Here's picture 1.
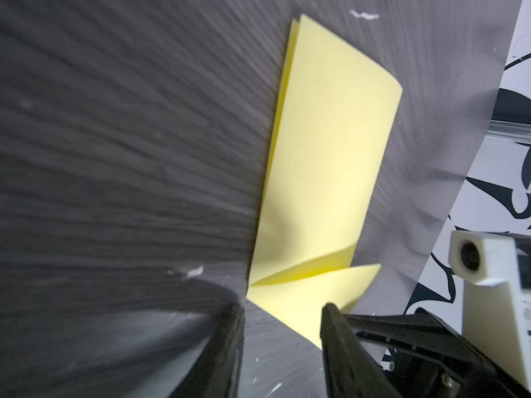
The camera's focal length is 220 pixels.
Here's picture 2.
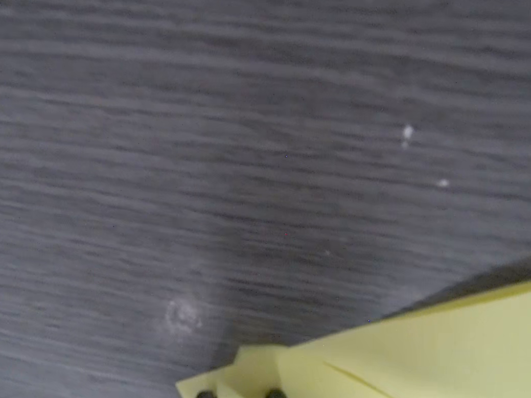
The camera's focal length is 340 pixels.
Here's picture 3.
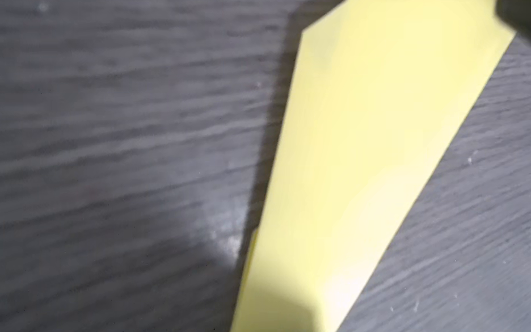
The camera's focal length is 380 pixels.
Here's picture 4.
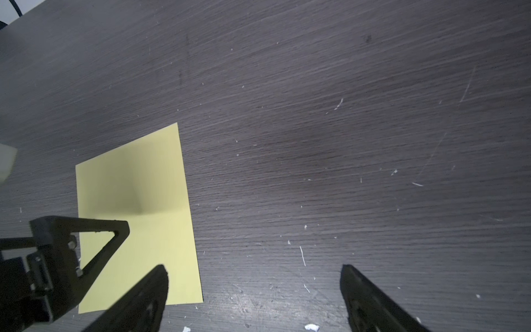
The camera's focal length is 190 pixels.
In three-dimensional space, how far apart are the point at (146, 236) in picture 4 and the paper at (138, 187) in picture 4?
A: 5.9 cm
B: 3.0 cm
A
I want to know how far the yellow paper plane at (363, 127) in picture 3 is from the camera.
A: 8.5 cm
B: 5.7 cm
A
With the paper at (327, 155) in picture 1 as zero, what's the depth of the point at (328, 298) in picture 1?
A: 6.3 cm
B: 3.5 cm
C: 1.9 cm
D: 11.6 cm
A
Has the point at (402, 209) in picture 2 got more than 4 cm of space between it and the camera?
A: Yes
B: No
A
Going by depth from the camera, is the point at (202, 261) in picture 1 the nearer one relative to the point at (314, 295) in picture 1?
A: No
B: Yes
B
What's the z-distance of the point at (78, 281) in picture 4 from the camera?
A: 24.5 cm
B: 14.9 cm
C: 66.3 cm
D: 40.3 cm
B
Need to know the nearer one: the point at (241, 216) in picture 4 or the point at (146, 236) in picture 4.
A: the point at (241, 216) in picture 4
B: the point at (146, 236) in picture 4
A
